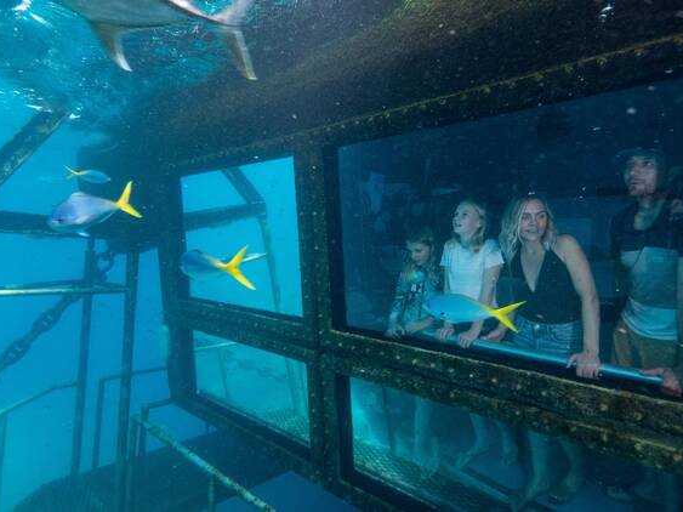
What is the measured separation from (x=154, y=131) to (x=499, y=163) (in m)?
5.78

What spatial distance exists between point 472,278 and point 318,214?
68.3 inches

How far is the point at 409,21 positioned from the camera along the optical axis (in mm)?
2758

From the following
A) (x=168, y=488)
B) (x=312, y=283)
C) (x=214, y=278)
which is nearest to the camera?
(x=312, y=283)

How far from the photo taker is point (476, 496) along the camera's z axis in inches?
176

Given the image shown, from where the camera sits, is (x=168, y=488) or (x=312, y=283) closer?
(x=312, y=283)

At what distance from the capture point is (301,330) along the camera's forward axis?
13.4ft

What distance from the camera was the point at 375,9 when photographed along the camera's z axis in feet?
9.28

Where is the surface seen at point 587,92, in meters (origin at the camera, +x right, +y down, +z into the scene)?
(1.45, -0.96, 2.34)

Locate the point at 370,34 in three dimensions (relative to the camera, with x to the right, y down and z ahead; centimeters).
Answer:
(22, -165, 300)

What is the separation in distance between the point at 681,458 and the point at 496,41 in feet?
8.53

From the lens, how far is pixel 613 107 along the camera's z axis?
6.42 meters

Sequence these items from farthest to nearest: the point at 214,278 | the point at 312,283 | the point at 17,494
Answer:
the point at 17,494 → the point at 214,278 → the point at 312,283

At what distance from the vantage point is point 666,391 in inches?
85.4

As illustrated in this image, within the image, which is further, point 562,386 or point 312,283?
point 312,283

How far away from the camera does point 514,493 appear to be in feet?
14.7

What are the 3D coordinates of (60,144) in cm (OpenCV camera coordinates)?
(-1440, -569, 2103)

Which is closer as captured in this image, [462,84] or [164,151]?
[462,84]

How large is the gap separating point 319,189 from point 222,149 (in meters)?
1.84

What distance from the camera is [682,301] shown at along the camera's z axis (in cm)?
236

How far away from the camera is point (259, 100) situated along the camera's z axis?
4180 millimetres

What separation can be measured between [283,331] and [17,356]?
23.0ft

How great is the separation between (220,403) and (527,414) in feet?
14.1
